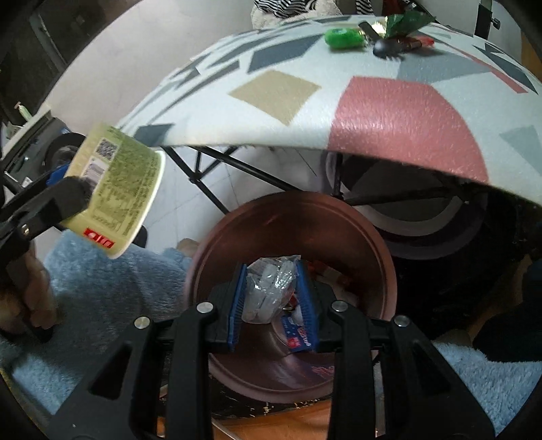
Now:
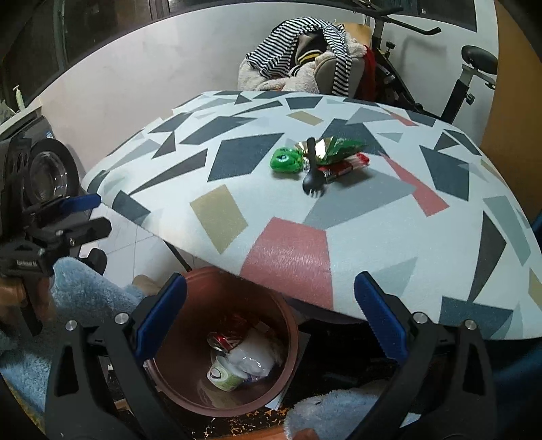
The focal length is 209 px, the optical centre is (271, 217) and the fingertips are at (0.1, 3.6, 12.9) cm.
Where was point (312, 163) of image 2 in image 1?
[375, 37]
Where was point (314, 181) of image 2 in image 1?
[389, 47]
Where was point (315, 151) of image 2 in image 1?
[373, 30]
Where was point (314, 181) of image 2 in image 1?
[388, 47]
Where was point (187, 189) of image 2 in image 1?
[221, 88]
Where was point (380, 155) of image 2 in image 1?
[440, 43]
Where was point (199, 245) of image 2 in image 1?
[250, 127]
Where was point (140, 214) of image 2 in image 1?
[160, 131]
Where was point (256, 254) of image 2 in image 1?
[346, 113]
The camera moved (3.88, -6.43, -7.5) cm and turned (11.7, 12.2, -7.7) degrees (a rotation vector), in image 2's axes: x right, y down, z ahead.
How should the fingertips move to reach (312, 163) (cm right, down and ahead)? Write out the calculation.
In image 1: (375, 37)
Lens distortion: too large to triangulate
Depth by eye ~ 25.0 cm
Right of the camera ~ 5.1 cm
Down from the camera ~ -6.7 cm
Offset = (right, down, depth) - fingertips = (5.1, -6.7, 25.0) - (0.1, 3.6, 12.9) = (5.0, -10.3, 12.1) cm
Would the fingertips close on that exact spot? no
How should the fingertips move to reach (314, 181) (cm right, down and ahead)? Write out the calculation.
In image 1: (389, 47)
Lens distortion: too large to triangulate
Depth by eye ~ 22.8 cm
Right of the camera ~ 4.9 cm
Down from the camera ~ -3.9 cm
Offset = (right, down, depth) - fingertips = (4.9, -3.9, 22.8) - (0.1, 3.6, 12.9) = (4.8, -7.5, 9.9) cm
Would the fingertips close on that exact spot? no
